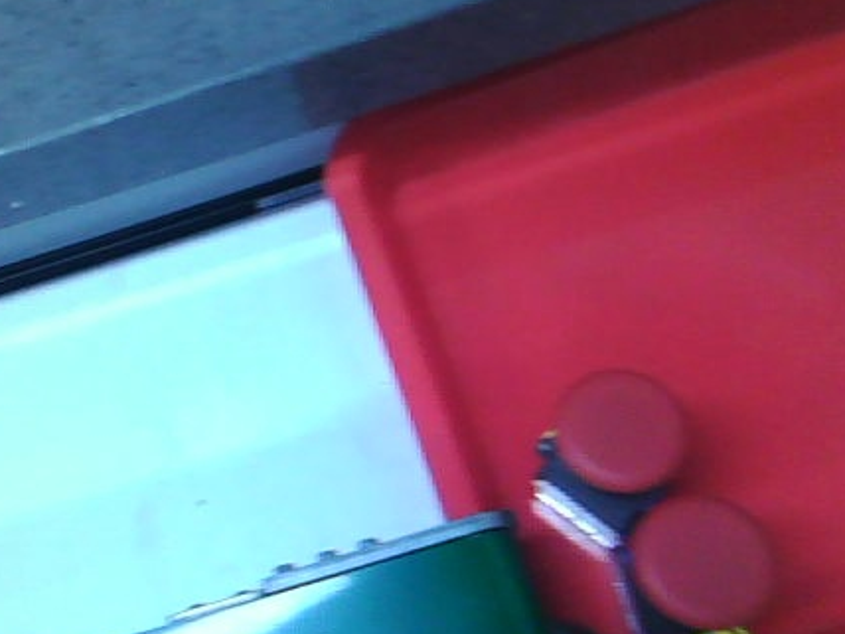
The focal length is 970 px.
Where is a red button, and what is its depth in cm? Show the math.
Position in the image: (618, 423)
Endpoints: (557, 432), (686, 432)
Apparent size = 686 - 557 = 129 px
Physical size ≈ 3.6 cm
Depth = focal length * physical size / apparent size = 970 * 3.6 / 129 = 27.1 cm
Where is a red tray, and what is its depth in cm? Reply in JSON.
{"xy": [680, 200], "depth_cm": 38.7}
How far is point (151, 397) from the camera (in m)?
0.403
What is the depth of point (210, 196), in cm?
41.5
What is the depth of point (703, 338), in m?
0.370
